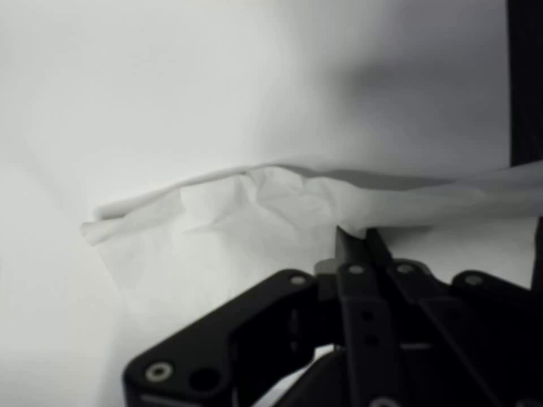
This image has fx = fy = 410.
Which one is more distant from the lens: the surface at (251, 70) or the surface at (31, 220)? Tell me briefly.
I think the surface at (31, 220).
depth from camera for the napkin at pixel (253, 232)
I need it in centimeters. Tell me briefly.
17.4 cm.
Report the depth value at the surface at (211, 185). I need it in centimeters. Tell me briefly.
Approximately 16.8 cm.
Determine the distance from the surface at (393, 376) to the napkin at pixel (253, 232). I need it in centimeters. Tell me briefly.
Approximately 10.5 cm.
